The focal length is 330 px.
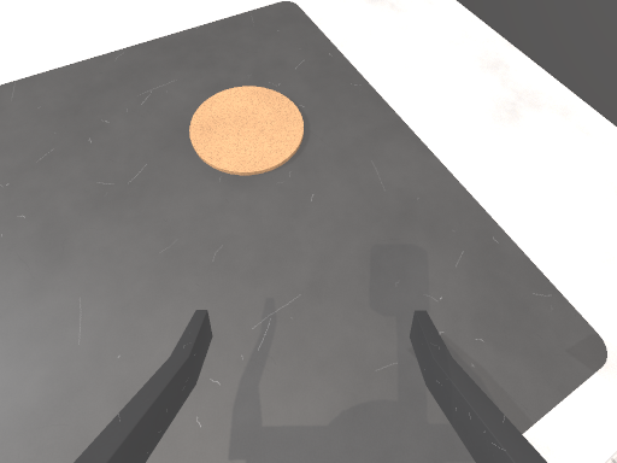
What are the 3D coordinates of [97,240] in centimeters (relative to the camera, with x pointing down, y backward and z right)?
(0.7, -24.2, -15.4)

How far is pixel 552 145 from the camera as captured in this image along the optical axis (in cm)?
30.0

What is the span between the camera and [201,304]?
224mm

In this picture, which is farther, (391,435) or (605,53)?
(605,53)

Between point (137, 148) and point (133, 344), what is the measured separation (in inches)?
6.30

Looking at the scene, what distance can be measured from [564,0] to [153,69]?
1.845 ft

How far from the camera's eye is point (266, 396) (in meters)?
0.201

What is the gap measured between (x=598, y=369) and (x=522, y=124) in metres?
0.211

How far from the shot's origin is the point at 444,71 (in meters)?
0.337

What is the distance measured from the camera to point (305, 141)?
29.0cm

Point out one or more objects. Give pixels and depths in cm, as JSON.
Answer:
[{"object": "coaster", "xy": [246, 130], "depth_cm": 28.7}]

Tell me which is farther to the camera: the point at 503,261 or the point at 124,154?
the point at 124,154

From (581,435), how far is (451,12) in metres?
0.417

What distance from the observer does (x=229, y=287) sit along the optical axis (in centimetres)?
23.0

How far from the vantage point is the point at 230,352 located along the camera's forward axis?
21.2 centimetres

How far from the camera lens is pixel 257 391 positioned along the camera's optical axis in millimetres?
202

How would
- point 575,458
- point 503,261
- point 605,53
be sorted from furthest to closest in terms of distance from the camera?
point 605,53, point 503,261, point 575,458

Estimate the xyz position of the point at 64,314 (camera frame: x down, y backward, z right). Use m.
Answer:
(0.054, -0.218, -0.160)
